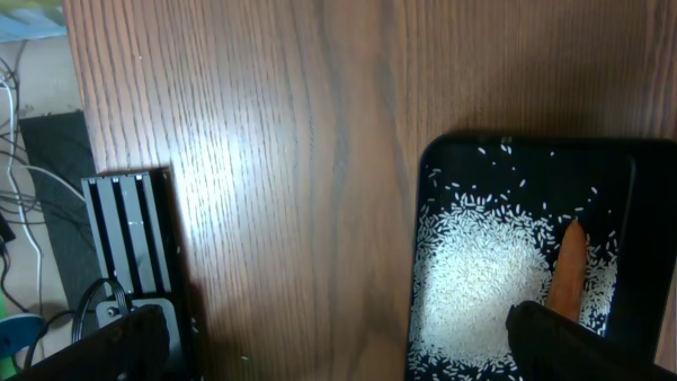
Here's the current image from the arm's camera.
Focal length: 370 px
Prompt: How far back from the lens is the black slotted mount at x=141, y=233, in centimeters?
Response: 30.2 centimeters, roughly.

Prompt: Find the distance between the black tray at x=653, y=216 and the camera. Answer in centimeters.
Response: About 27.6 centimeters.

Prompt: With the point at x=196, y=124 as zero, what's the depth of the point at x=23, y=208, in centimeters?
Response: 69.2 centimeters farther.

